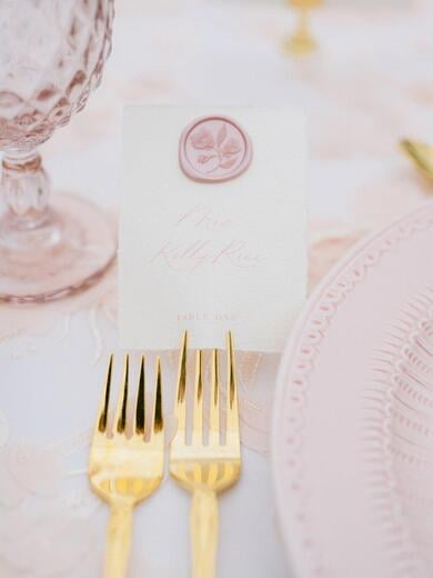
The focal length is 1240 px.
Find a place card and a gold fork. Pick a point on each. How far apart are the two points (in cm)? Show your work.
Place card: at (212, 226), depth ≈ 44.5 cm
Gold fork: at (205, 455), depth ≈ 40.6 cm
Gap across the image ≈ 7.7 cm
Depth gap = 44.5 - 40.6 = 3.9 cm
Distance = sqrt(gap across the image^2 + depth gap^2) = sqrt(7.7^2 + 3.9^2) = 8.6 cm
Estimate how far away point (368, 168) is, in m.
0.547
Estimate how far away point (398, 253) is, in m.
0.436
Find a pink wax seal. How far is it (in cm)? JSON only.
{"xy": [214, 149], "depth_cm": 44.7}
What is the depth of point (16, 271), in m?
0.486
